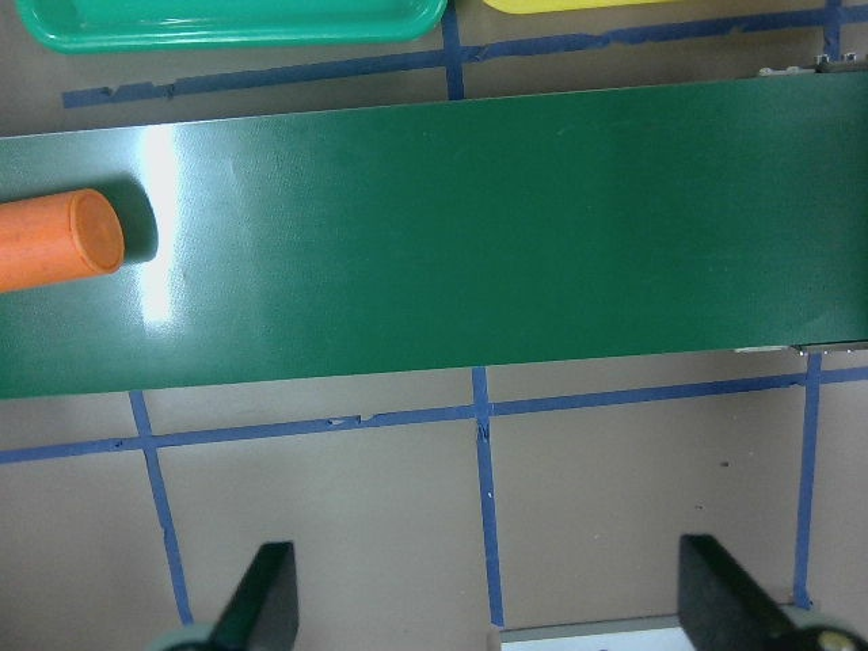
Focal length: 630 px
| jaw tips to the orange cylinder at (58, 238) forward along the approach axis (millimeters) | 173 |
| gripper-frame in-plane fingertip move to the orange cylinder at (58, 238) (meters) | left 0.21, up 0.08 |
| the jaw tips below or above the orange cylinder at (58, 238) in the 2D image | below |
